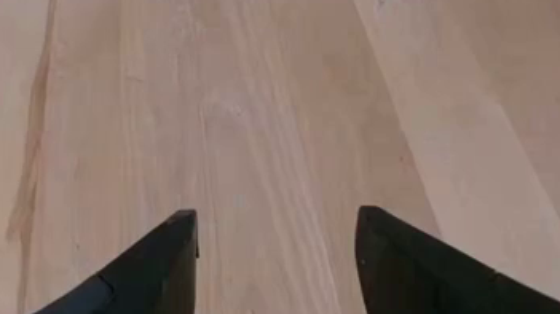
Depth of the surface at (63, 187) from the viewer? I'd estimate 25.8 centimeters.
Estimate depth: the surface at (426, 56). Approximately 27.2 centimeters.
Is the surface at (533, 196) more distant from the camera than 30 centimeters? nope
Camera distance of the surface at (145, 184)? Depth: 25.3 centimeters.
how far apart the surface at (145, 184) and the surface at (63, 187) Straight line: 4.6 centimeters.
